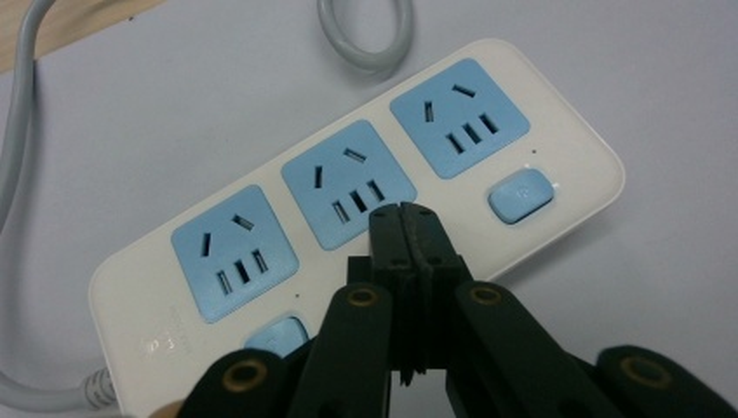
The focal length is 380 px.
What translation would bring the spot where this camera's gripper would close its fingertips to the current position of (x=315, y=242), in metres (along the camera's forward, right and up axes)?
(0.002, -0.026, -0.003)

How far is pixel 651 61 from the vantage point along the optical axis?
0.15m

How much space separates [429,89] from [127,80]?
15.3cm

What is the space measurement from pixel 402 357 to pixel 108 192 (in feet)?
0.51

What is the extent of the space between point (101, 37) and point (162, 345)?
0.17m

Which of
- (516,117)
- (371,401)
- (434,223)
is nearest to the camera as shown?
(371,401)

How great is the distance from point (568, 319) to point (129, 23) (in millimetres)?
247

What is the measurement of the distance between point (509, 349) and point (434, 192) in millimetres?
65

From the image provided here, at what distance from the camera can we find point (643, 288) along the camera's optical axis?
0.420 ft

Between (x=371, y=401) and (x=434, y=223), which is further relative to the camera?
(x=434, y=223)

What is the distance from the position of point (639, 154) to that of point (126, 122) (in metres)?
0.22

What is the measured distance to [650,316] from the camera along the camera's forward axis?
0.410ft

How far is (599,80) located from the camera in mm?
153

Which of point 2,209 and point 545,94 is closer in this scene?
point 545,94

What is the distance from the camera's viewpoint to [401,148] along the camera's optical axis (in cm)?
12.2

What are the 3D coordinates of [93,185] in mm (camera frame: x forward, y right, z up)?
(169, -124, 11)

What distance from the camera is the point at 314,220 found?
0.12 metres

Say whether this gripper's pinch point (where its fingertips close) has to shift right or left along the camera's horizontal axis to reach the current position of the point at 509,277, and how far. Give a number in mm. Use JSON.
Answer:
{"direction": "right", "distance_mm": 40}

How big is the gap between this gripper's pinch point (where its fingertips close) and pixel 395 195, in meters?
0.01

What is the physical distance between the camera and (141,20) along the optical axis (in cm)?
19.8

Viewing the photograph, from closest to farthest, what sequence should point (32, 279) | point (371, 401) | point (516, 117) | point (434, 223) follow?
point (371, 401)
point (434, 223)
point (516, 117)
point (32, 279)

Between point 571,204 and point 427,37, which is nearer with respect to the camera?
point 571,204

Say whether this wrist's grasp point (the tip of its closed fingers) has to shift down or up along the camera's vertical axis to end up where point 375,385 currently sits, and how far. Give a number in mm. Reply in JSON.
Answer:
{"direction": "down", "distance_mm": 16}

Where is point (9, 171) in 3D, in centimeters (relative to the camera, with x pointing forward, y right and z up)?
(16.6, -15.9, 1.7)

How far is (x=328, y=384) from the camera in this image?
0.167ft

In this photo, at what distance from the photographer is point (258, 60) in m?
0.18

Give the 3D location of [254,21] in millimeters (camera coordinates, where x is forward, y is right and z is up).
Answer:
(187, -57, 93)
